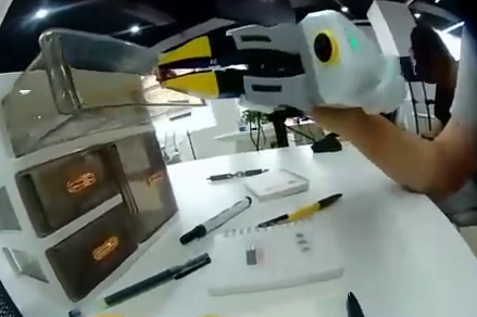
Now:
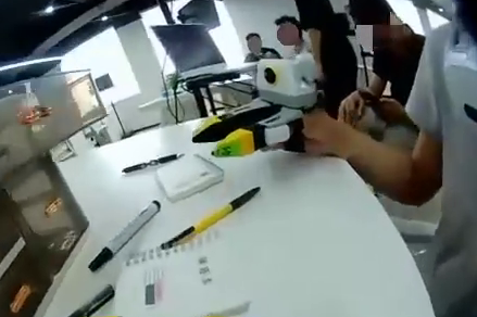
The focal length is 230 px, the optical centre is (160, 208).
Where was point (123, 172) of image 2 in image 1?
[209, 179]
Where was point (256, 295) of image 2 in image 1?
[350, 263]
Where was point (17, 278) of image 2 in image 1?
[107, 229]
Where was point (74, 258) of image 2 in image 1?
[163, 232]
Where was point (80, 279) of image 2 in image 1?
[169, 249]
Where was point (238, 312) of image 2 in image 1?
[333, 276]
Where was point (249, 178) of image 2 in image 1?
[332, 187]
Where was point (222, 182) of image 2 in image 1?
[306, 191]
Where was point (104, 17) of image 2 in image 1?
hidden
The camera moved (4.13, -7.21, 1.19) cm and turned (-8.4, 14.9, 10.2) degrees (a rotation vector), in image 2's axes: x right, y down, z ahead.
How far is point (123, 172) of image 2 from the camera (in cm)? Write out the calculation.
Match in image 1: (209, 179)
Lens distortion: small
With the camera's turn undone = (209, 179) rotated by (8.4, -14.9, -10.2) degrees = (140, 142)
Shift in y = 142 - 172 = -30 px
Pixels from centre = 142 - 208 = -66 px
Depth = (focal length * move down - pixels from centre * move ahead) / shift = (230 * (-7.21) - (-66) * 1.19) / (-30) = (-1658.3 - (-78.54)) / (-30) = -1579.76 / (-30) = 52.7 cm
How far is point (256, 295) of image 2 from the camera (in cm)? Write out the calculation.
Match in image 1: (350, 263)
Lens distortion: too large to triangulate
Depth ≈ 16.2 cm
